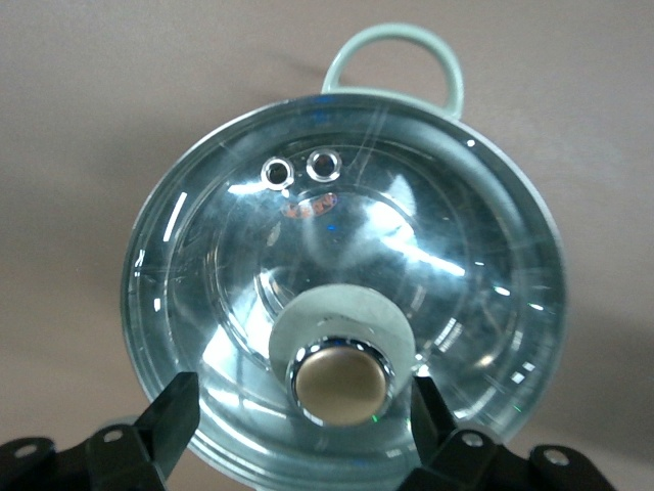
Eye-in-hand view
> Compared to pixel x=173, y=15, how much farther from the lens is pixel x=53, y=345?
about 7.6 centimetres
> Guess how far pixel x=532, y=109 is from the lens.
about 30.9 centimetres
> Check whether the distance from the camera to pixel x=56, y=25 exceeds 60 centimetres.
no
